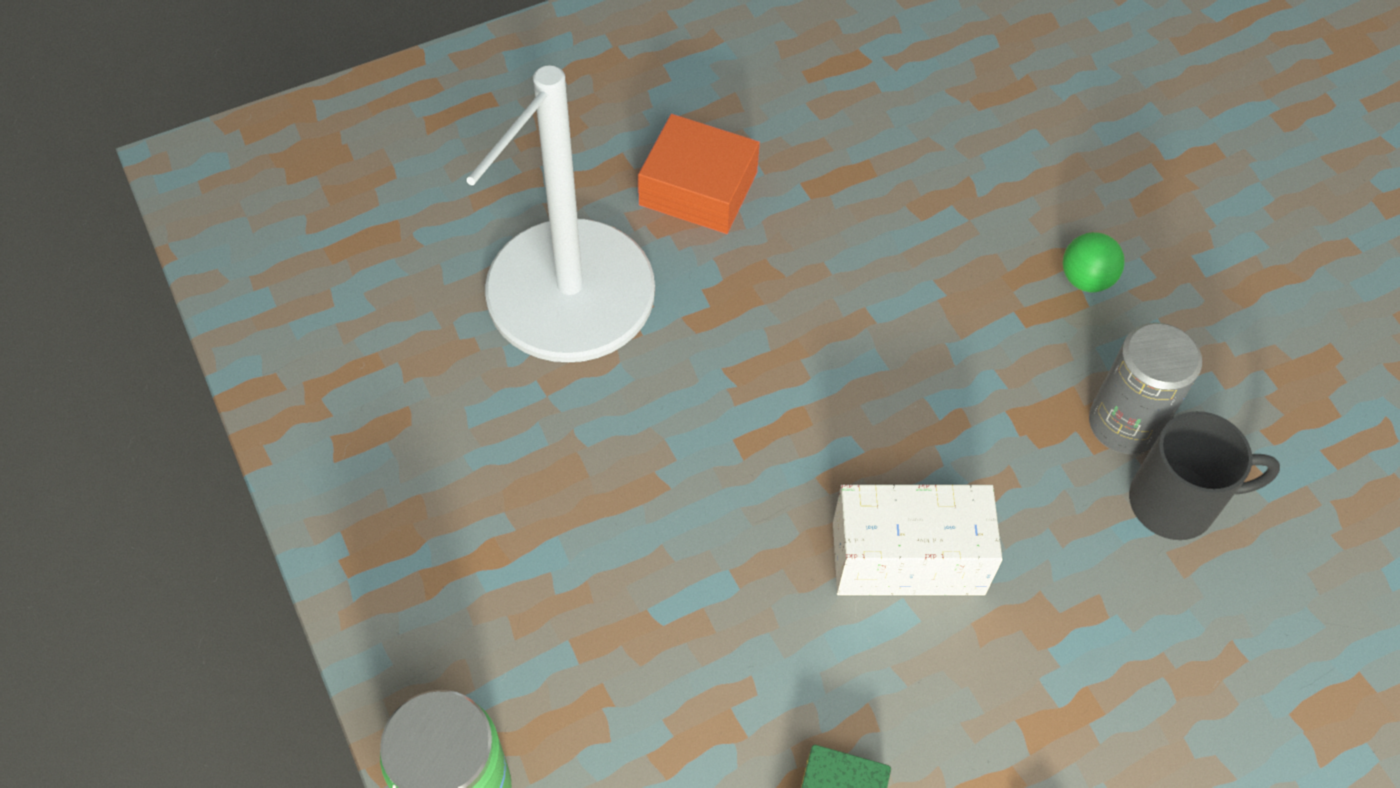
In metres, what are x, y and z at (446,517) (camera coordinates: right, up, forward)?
(-0.220, -0.107, 1.253)

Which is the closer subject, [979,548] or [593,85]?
[979,548]

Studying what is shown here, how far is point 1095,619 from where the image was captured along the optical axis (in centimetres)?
121.7

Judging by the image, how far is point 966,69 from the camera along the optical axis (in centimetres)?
153.0

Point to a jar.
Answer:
(442, 745)

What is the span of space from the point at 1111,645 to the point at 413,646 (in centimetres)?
57.9

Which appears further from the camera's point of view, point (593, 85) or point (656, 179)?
point (593, 85)

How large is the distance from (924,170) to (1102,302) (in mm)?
224

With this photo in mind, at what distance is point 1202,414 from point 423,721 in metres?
0.680

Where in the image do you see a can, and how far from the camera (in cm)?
(1144,387), 120.3 cm

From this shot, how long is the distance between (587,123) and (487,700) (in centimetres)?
61.3

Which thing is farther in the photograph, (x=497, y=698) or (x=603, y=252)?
(x=603, y=252)

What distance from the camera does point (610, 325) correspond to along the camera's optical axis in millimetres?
1341

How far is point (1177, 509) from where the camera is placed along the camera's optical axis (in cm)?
121.3

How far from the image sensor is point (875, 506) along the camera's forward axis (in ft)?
3.884

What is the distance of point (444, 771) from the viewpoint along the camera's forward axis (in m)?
1.015

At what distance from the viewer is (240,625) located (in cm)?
215.6

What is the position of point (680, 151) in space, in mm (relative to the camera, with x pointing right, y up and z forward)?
(-19, 235, 1404)

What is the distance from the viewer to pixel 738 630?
3.956 ft
